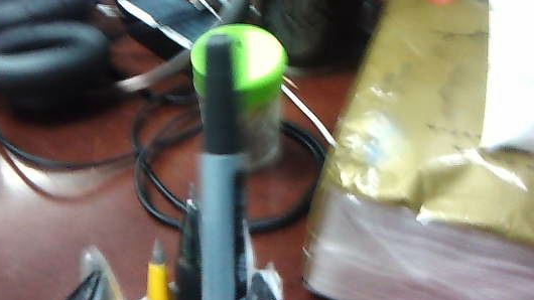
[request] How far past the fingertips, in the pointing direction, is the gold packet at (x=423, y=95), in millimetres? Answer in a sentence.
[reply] Along the gripper's pointing direction, the gold packet at (x=423, y=95) lies ahead of the fingertips by 107 mm.
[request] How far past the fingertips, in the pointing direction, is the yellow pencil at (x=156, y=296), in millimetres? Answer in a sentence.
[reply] Along the gripper's pointing direction, the yellow pencil at (x=156, y=296) lies ahead of the fingertips by 10 mm.
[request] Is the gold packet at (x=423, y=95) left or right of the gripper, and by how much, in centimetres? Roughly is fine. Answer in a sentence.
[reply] The side-to-side move that centers the gripper on the gold packet at (x=423, y=95) is 9 cm right.
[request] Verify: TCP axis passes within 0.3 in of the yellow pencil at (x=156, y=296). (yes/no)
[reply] no
